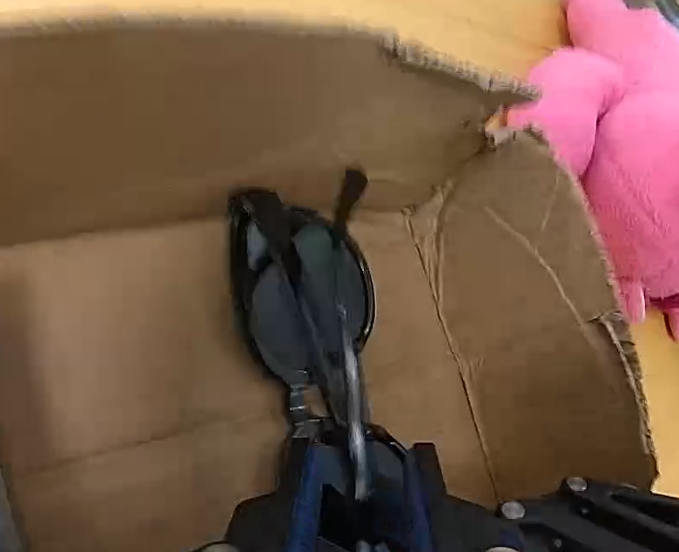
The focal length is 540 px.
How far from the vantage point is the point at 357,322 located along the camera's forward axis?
0.183m

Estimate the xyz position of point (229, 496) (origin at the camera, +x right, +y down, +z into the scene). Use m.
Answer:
(-0.033, 0.065, 0.148)

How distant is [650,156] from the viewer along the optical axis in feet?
0.837

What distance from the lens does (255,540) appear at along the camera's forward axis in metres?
0.081

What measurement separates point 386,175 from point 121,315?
0.343ft

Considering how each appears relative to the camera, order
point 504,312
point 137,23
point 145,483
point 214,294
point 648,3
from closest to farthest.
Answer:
point 137,23
point 145,483
point 214,294
point 504,312
point 648,3

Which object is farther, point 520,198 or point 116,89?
point 520,198

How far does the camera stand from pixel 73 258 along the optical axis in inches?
5.82

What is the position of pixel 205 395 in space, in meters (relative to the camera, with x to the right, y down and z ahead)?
(-0.041, 0.036, 0.156)

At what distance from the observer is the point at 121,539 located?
0.127 m

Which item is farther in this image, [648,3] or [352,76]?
[648,3]

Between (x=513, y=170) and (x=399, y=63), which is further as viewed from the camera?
(x=513, y=170)

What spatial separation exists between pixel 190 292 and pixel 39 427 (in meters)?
0.063

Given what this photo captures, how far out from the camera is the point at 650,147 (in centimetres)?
25.7

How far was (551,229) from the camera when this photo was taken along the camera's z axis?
176 millimetres

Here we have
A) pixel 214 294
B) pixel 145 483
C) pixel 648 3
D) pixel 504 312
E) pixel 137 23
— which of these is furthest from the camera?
pixel 648 3

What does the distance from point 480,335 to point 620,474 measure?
0.248ft

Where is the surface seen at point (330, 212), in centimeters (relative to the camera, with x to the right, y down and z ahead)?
(-0.3, -2.4, 20.2)

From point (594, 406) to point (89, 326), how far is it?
16.3 centimetres

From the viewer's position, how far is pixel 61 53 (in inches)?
3.58

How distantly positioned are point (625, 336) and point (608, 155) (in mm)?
158

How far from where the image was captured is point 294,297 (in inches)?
6.69

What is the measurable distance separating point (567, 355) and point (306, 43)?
0.130 meters
